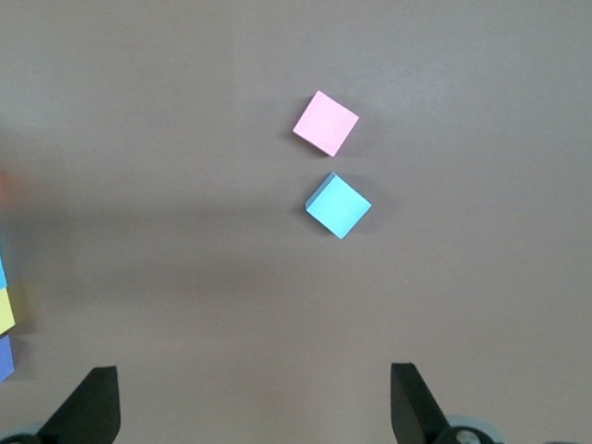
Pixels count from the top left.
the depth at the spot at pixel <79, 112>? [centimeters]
63.2 centimeters.
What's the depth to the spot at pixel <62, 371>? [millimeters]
707 millimeters.
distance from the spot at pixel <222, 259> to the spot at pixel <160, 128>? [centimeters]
20.5 centimeters.
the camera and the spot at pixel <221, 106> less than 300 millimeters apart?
No.
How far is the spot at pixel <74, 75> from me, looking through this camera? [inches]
24.5 inches.
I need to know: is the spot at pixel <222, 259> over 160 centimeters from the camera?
No.
